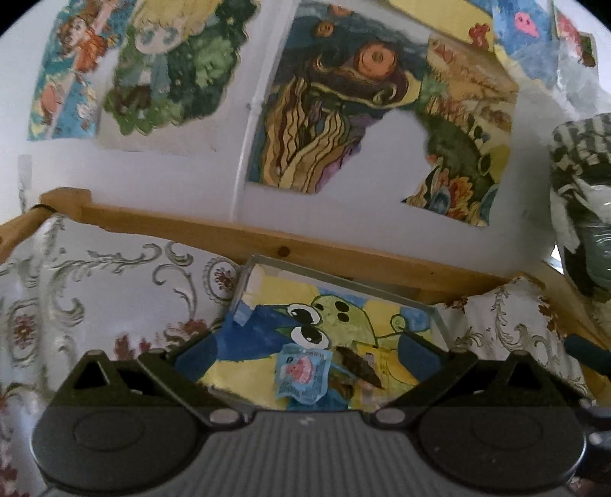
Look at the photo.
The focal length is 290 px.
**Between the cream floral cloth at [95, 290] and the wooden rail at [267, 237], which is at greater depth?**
the wooden rail

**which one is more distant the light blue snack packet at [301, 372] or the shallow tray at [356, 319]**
I'd go with the shallow tray.

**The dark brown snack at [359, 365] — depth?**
It's about 0.342 m away.

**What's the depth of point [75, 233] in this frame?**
0.269 m or so.

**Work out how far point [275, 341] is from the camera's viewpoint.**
Somewhere near 0.358 m.

